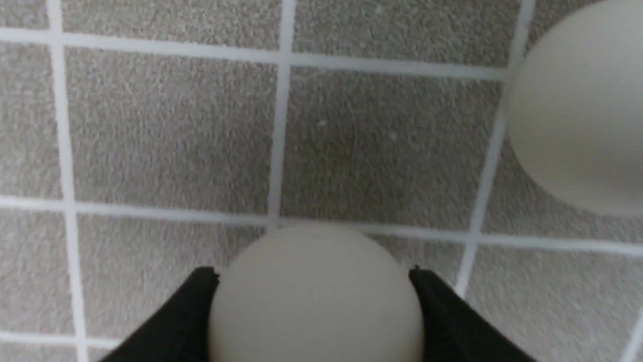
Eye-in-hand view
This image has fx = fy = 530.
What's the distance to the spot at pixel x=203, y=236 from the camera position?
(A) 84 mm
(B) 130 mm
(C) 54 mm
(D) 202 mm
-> B
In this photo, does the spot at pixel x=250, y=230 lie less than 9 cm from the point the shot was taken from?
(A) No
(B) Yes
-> A
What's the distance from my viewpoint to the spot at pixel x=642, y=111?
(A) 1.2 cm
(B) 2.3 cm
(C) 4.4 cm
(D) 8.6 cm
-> D
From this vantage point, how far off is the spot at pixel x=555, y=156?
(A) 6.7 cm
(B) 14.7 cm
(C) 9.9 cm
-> C
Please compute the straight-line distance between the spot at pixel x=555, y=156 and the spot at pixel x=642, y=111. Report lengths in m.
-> 0.017 m.
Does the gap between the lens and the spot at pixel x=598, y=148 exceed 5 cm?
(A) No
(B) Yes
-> B
